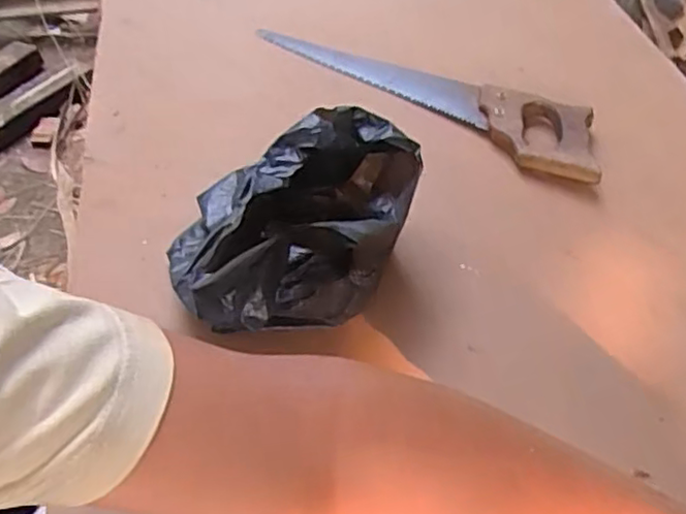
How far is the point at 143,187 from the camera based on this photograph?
0.643 metres

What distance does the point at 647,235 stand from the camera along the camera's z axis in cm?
59.6

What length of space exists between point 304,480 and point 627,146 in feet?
1.836

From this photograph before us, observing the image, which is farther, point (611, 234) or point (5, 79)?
point (5, 79)

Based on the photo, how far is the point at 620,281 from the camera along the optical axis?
56.6 centimetres

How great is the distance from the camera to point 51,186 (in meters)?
1.092

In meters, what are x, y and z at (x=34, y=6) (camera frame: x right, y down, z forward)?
(-0.603, -0.490, 1.318)

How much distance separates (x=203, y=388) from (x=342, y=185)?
359mm

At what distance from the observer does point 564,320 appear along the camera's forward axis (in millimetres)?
549

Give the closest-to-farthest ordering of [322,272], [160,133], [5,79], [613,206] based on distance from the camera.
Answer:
[322,272] → [613,206] → [160,133] → [5,79]

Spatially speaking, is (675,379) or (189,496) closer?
(189,496)

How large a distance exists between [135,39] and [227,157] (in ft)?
0.837

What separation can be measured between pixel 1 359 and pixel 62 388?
0.071 feet

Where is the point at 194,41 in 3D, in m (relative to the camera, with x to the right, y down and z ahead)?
(-0.175, -0.254, 0.793)

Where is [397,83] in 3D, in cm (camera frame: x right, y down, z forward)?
(6.0, -19.3, 74.4)

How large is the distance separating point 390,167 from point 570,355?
0.687ft

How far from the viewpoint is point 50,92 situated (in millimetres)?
1174

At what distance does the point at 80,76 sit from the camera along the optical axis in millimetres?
1193

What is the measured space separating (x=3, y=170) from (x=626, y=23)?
38.43 inches

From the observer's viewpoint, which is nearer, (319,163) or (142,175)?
(319,163)

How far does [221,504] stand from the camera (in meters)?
0.258

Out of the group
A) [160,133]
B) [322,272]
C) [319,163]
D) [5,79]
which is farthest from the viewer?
[5,79]

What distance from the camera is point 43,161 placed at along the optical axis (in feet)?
3.748
